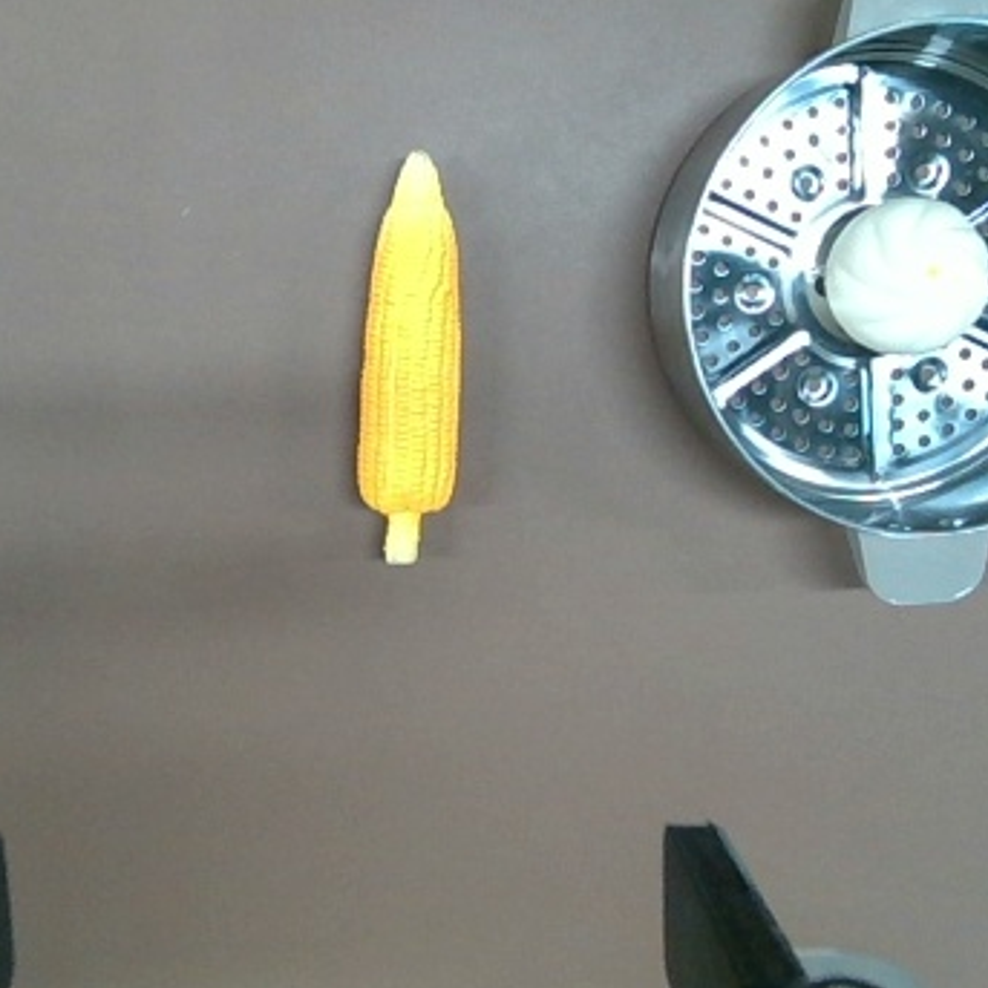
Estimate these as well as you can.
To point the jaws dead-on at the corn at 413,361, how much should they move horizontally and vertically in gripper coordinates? right: 0.015m, then up: 0.053m
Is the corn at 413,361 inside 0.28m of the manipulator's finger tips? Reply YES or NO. NO
